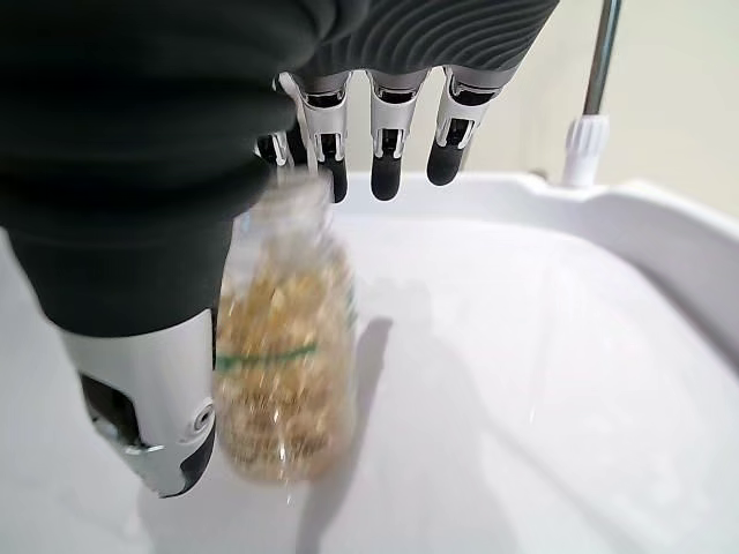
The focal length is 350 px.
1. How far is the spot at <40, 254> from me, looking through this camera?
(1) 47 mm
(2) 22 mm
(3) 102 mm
1
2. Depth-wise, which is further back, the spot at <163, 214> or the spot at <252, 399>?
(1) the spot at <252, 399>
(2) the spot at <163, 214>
1
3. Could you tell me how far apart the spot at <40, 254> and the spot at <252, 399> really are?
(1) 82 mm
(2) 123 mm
1
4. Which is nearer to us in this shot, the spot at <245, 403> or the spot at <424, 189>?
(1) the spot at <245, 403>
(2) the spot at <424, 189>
1
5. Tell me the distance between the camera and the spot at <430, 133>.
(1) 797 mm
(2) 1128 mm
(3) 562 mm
3
